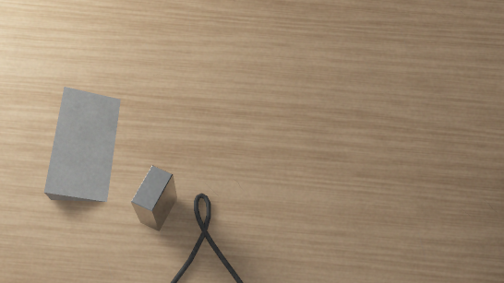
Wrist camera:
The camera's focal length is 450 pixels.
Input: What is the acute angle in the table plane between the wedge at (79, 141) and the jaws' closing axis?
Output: 89 deg
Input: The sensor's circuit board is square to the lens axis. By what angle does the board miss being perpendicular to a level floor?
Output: 62 deg
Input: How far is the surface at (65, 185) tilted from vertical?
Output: 70 deg
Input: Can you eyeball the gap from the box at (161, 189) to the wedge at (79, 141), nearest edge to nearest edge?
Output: 0.044 meters
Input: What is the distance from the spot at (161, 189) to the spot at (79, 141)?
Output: 0.137 meters
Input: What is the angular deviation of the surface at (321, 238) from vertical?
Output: 90 deg
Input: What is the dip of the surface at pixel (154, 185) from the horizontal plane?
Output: 0 deg
